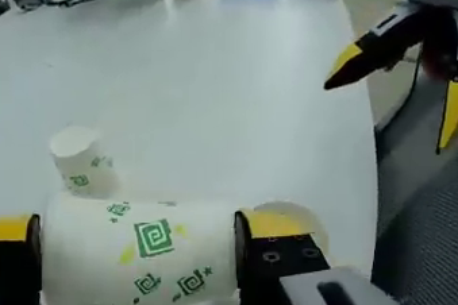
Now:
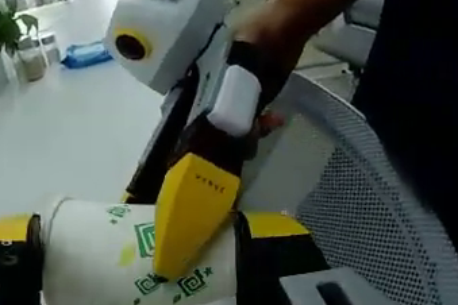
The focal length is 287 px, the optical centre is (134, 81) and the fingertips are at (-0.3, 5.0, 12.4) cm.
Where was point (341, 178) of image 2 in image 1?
out of view
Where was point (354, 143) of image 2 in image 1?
out of view
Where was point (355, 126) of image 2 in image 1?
out of view
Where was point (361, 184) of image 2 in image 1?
out of view
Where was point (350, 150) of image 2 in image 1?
out of view
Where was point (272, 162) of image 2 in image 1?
[420, 129]
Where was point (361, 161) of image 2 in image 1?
out of view
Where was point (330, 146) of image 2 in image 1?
out of view
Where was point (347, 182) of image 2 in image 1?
out of view
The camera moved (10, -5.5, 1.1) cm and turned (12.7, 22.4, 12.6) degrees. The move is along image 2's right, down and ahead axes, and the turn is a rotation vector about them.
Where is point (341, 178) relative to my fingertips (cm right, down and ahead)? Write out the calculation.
Match in image 1: out of view, so can't triangulate
Estimated depth ~ 19.5 cm
Right of the camera ~ 18.4 cm
Down from the camera ~ 8.6 cm
Offset = (right, down, depth) - fingertips = (18.4, 8.6, 19.5) - (-0.3, 5.0, 12.4) = (18.7, 3.6, 7.1) cm
Between the fingers? no
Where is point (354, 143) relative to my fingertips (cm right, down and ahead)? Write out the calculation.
Match in image 1: out of view, so can't triangulate
Estimated depth ~ 18.2 cm
Right of the camera ~ 18.3 cm
Down from the camera ~ 5.2 cm
Offset = (right, down, depth) - fingertips = (18.3, 5.2, 18.2) - (-0.3, 5.0, 12.4) = (18.6, 0.2, 5.8) cm
Between the fingers? no
